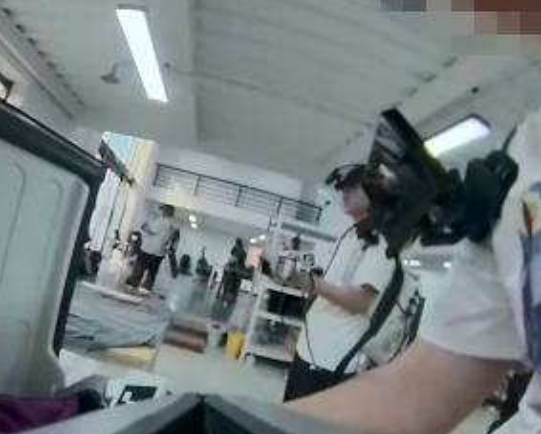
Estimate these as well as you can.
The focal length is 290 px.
The camera sees the cloth at <31, 408> at a depth of 18 centimetres.
The camera is separated from the spot at <98, 339> by 74 centimetres.
Depth comparison of the spot at <316, 96> and the spot at <297, 163>: the farther is the spot at <297, 163>.
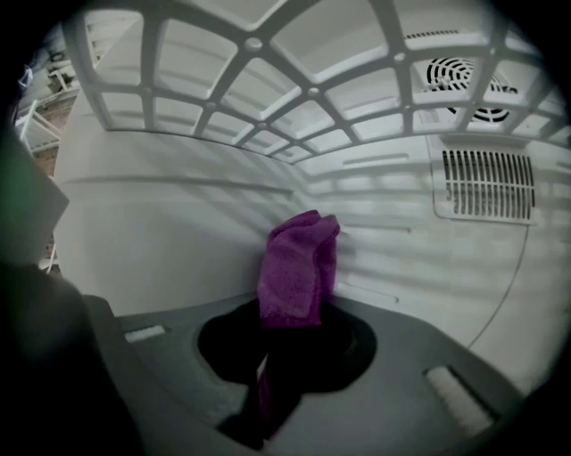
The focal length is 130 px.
The camera sees the purple cloth at <299, 264> at a depth of 9 centimetres.
The camera is separated from the white inner wall at <178, 232> by 7 centimetres.
